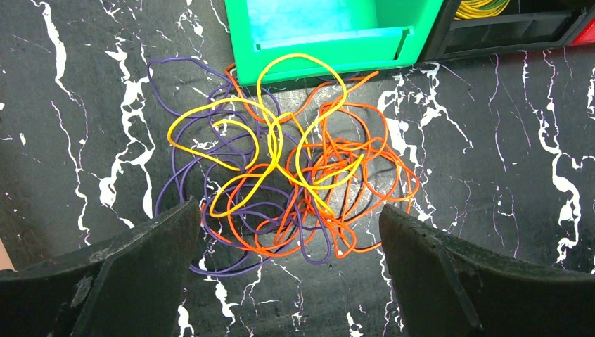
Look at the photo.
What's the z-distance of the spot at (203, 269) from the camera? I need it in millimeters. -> 225mm
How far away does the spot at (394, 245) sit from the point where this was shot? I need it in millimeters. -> 127mm
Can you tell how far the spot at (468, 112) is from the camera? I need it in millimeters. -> 250mm
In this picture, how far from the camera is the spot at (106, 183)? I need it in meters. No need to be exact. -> 0.21m
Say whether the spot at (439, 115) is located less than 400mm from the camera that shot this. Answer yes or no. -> yes
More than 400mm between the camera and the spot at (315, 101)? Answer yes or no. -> no
